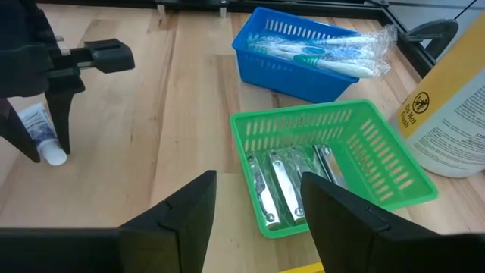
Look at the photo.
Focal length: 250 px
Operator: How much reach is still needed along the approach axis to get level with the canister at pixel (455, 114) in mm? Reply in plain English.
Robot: For the fingertips to be even with the canister at pixel (455, 114), the arm must advance 124 mm.
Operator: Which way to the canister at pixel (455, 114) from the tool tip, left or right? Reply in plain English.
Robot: To line up with the canister at pixel (455, 114), the gripper must shift right.
